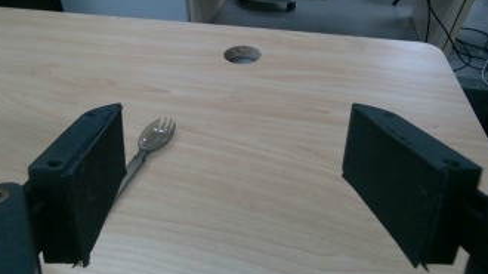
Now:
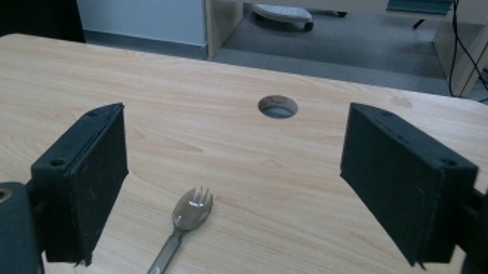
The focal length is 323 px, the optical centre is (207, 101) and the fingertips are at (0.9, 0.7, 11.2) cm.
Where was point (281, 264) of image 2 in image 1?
[234, 172]
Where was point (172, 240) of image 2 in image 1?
[136, 159]
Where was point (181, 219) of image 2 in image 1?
[145, 142]
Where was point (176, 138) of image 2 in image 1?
[146, 83]
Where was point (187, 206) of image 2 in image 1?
[151, 132]
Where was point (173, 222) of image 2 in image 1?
[138, 146]
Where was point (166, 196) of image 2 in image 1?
[133, 128]
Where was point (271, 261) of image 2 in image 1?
[225, 171]
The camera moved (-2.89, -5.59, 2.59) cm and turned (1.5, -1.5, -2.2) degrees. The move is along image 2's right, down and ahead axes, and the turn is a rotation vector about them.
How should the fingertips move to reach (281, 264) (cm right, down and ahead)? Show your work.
Same point in image 1: (234, 172)
Lens distortion: small
With the camera's turn undone = (234, 172) rotated by (-1.5, 1.5, 2.2) degrees = (240, 182)
Disparity in y = 182 - 264 = -82 px
Pixels from centre = 182 - 101 = 81 px
Depth = (focal length * move down - pixels from centre * move ahead) / disparity = (323 * (-5.59) - 81 * 2.59) / (-82) = (-1805.57 - 209.79) / (-82) = -2015.36 / (-82) = 24.6 cm
Right of the camera = (x - centre x) * depth / focal length = (281 - 207) * 24.6 / 323 = 5.6 cm
Down from the camera = (y - centre y) * depth / focal length = (264 - 101) * 24.6 / 323 = 12.4 cm
Offset = (right, down, depth) - fingertips = (5.6, 12.4, 24.6) - (0.9, 0.7, 11.2) = (4.7, 11.7, 13.4) cm
Between the fingers? no
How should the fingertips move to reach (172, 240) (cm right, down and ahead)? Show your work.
Same point in image 1: (136, 159)
Lens distortion: small
With the camera's turn undone = (136, 159) rotated by (-1.5, 1.5, 2.2) degrees = (142, 165)
Disparity in y = 165 - 240 = -75 px
Pixels from centre = 165 - 101 = 64 px
Depth = (focal length * move down - pixels from centre * move ahead) / disparity = (323 * (-5.59) - 64 * 2.59) / (-75) = (-1805.57 - 165.76) / (-75) = -1971.33 / (-75) = 26.3 cm
Right of the camera = (x - centre x) * depth / focal length = (172 - 207) * 26.3 / 323 = -2.8 cm
Down from the camera = (y - centre y) * depth / focal length = (240 - 101) * 26.3 / 323 = 11.3 cm
Offset = (right, down, depth) - fingertips = (-2.8, 11.3, 26.3) - (0.9, 0.7, 11.2) = (-3.7, 10.6, 15.1) cm
Between the fingers? no
